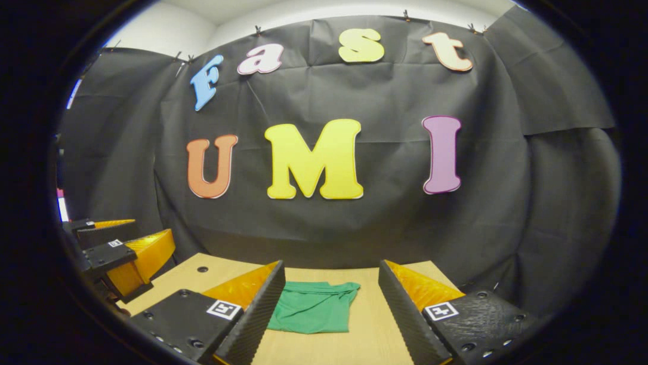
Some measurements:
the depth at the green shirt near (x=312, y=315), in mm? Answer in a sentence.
The green shirt near (x=312, y=315) has a depth from the camera of 430 millimetres.

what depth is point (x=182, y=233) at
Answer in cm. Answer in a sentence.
Along the camera's viewing axis, point (x=182, y=233) is 76.0 centimetres out.

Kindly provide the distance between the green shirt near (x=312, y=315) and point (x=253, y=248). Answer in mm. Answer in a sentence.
A string stretched from the green shirt near (x=312, y=315) to point (x=253, y=248) would measure 405 millimetres.

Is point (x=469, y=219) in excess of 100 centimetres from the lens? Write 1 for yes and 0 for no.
0

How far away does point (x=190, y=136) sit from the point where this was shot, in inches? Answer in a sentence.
The distance between the lens and point (x=190, y=136) is 29.1 inches.

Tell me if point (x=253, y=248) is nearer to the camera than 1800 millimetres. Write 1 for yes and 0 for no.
1

